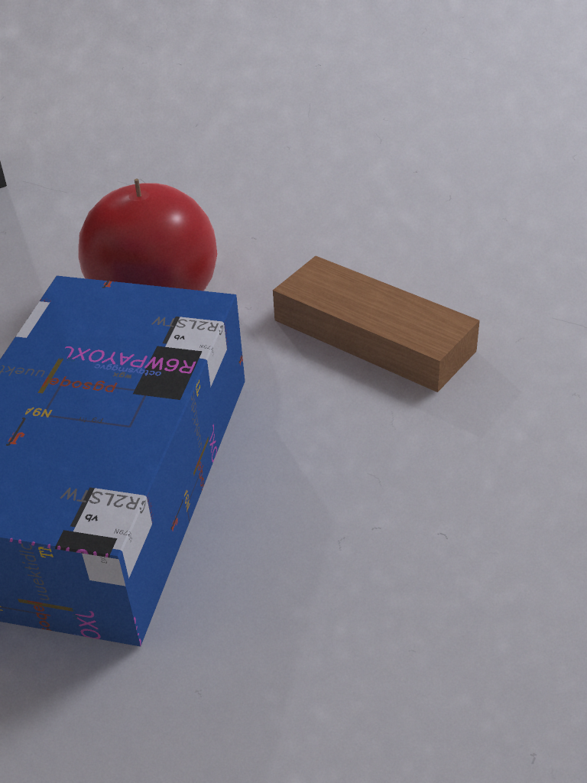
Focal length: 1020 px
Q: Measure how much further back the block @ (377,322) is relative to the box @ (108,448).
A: 4.7 in
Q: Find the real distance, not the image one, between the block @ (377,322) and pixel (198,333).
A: 4.4 in
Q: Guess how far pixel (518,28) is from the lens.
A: 35.3 in
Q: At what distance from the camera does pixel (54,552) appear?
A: 15.9 in
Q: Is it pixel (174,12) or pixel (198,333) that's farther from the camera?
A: pixel (174,12)
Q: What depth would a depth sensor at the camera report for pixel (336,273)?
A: 23.5 in
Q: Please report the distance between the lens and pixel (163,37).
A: 36.0 in
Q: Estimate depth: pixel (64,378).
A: 18.8 in
